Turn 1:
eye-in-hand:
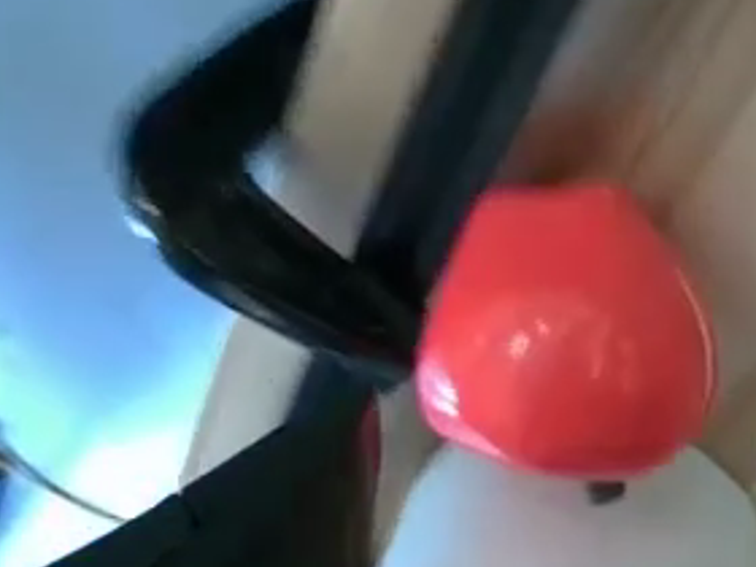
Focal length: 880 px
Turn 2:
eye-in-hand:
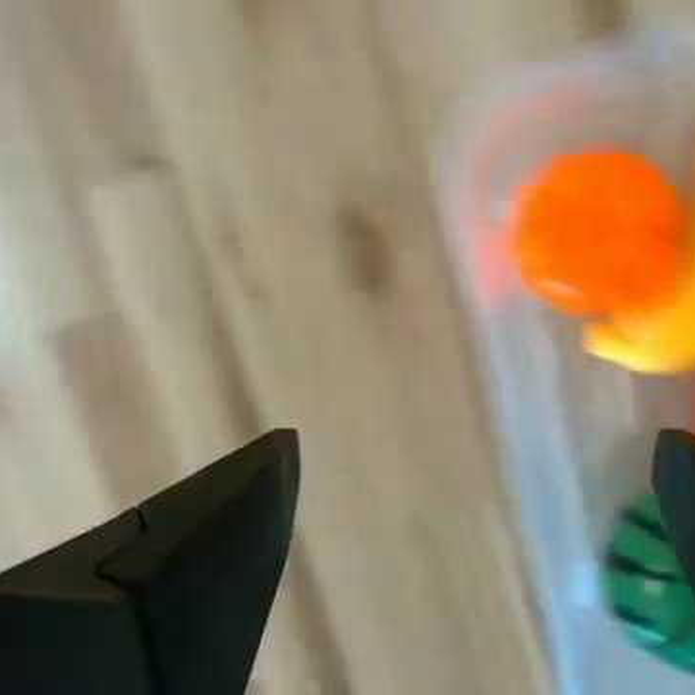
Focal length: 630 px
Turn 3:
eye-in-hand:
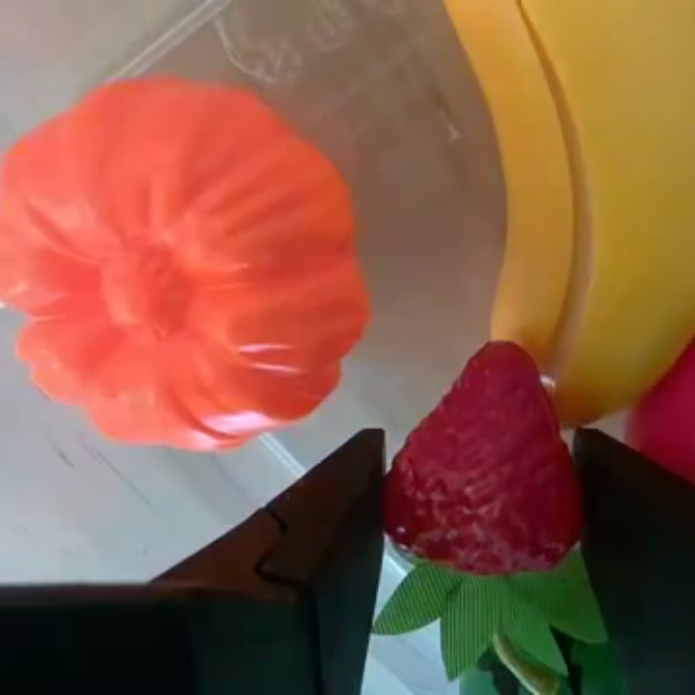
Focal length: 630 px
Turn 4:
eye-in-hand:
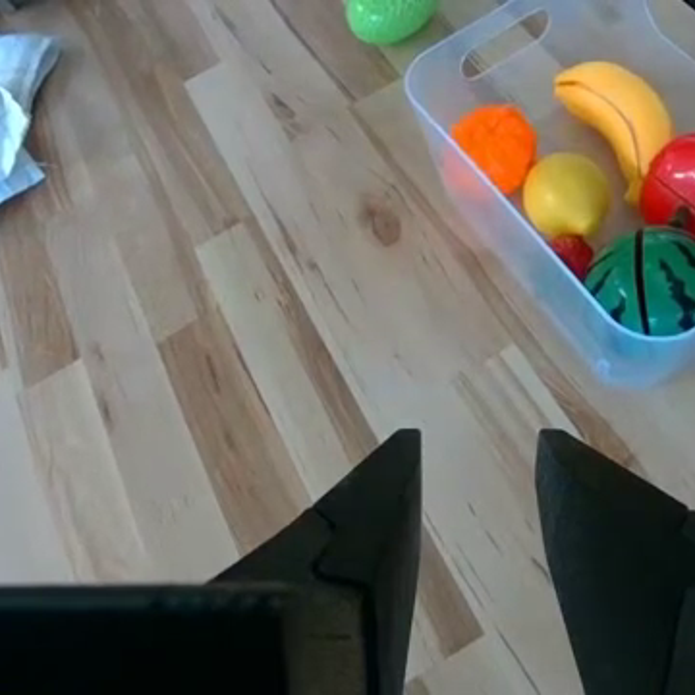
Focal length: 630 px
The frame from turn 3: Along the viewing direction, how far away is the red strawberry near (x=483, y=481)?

83 mm

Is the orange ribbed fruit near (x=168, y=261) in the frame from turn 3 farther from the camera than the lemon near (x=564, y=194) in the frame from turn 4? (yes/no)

No

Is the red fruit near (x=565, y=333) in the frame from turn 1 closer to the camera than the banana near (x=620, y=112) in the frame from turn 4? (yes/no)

Yes

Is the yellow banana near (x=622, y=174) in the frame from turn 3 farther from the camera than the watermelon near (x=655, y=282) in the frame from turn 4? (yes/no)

No

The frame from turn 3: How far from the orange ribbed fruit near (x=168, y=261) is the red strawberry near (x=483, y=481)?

49 mm

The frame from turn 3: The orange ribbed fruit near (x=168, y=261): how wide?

48 mm

